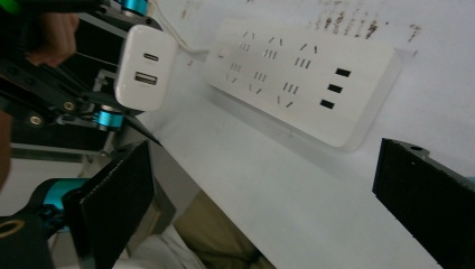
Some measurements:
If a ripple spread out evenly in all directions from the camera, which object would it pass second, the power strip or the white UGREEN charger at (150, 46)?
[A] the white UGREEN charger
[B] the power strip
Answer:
[B]
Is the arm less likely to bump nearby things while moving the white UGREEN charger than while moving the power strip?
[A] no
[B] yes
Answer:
[B]
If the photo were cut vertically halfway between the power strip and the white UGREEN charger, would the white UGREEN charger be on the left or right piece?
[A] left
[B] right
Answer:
[A]
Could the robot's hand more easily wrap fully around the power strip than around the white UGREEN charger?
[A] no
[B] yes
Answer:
[A]
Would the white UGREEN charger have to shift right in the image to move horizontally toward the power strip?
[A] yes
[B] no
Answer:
[A]
